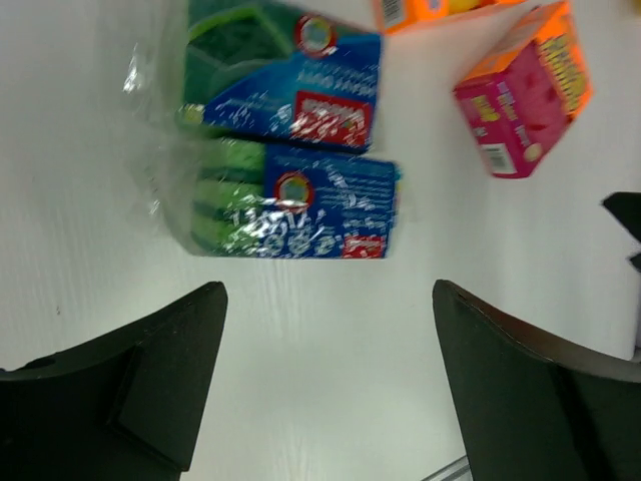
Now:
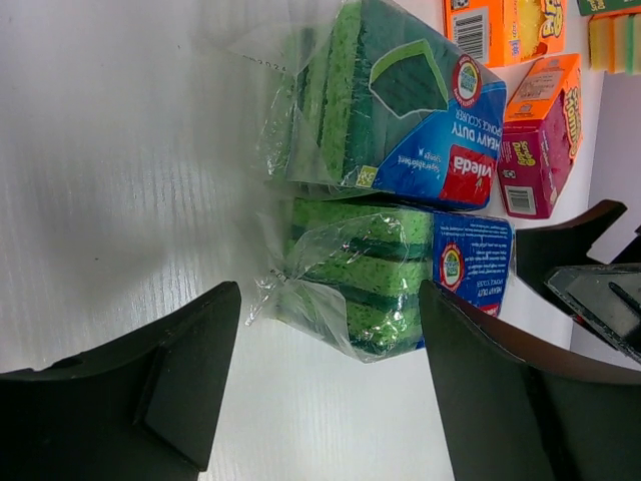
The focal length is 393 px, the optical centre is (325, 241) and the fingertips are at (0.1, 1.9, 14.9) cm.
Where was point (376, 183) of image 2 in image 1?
[206, 120]
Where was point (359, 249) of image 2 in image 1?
[196, 173]
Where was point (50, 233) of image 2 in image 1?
out of view
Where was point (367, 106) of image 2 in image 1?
[189, 59]
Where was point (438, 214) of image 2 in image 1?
[273, 146]
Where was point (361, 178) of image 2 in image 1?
[188, 116]
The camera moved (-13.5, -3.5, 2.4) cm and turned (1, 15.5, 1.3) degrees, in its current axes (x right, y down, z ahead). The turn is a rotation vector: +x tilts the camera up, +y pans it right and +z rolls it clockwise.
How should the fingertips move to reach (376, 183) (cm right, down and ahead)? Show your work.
In image 1: (206, 120)
Lens distortion: small
Without the rotation = (206, 120) rotated by (-1, -15.5, -1.3) degrees = (74, 116)
Disparity in x = 74 - 376 = -302 px
Pixels from centre = 74 - 325 = -251 px
Depth = (focal length · move right - pixels from centre · move ahead) / disparity = (393 · (-13.5) - (-251) · 2.4) / (-302) = (-5305.5 - (-602.4)) / (-302) = -4703.1 / (-302) = 15.6 cm
Right of the camera = (x - centre x) · depth / focal length = (376 - 325) · 15.6 / 393 = 2.0 cm
Down from the camera = (y - centre y) · depth / focal length = (183 - 241) · 15.6 / 393 = -2.3 cm
From the fingertips = (right, down, depth) - fingertips = (2.0, -2.3, 15.6) - (0.1, 1.9, 14.9) = (1.9, -4.2, 0.7) cm
Would closing now pinch that exact spot? no
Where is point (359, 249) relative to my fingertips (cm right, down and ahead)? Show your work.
In image 1: (196, 173)
Lens distortion: small
Without the rotation = (196, 173) rotated by (-1, -15.5, -1.3) degrees = (62, 176)
Disparity in x = 62 - 359 = -297 px
Pixels from centre = 62 - 325 = -263 px
Depth = (focal length · move right - pixels from centre · move ahead) / disparity = (393 · (-13.5) - (-263) · 2.4) / (-297) = (-5305.5 - (-631.2)) / (-297) = -4674.3 / (-297) = 15.7 cm
Right of the camera = (x - centre x) · depth / focal length = (359 - 325) · 15.7 / 393 = 1.4 cm
Down from the camera = (y - centre y) · depth / focal length = (249 - 241) · 15.7 / 393 = 0.3 cm
From the fingertips = (right, down, depth) - fingertips = (1.4, 0.3, 15.7) - (0.1, 1.9, 14.9) = (1.3, -1.6, 0.8) cm
Would closing now pinch that exact spot? no
